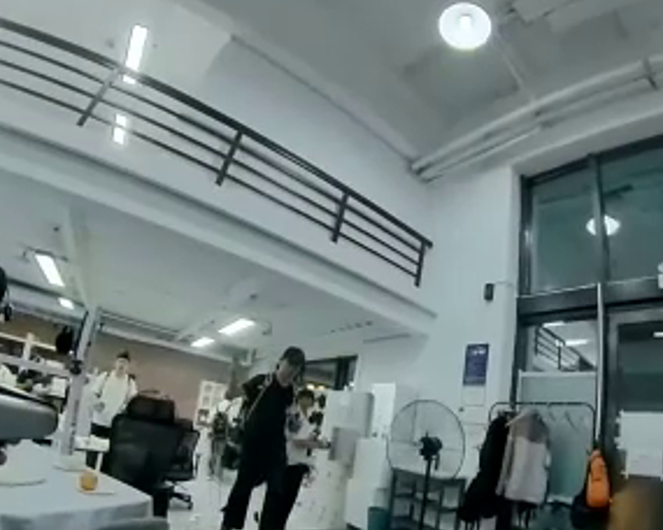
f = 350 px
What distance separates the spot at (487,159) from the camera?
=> 440.8 centimeters
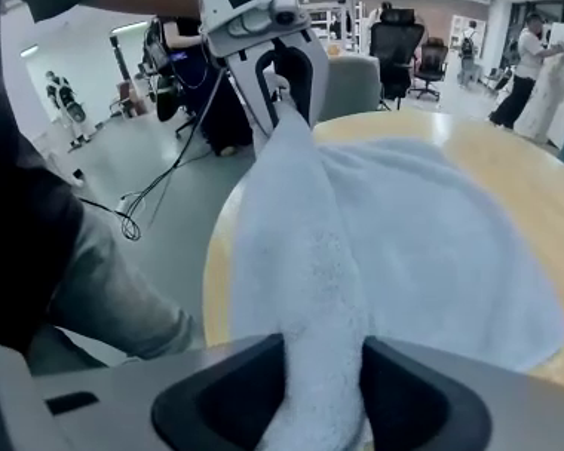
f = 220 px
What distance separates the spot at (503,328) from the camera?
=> 10.4 centimeters
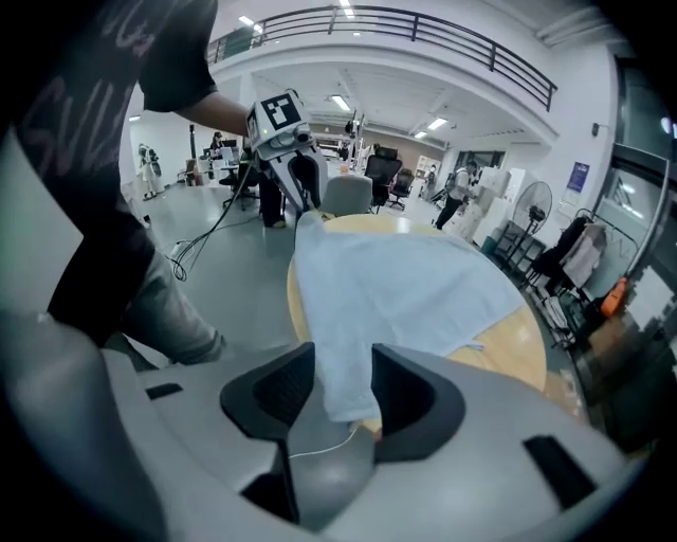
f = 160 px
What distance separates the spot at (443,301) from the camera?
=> 24.4 centimeters
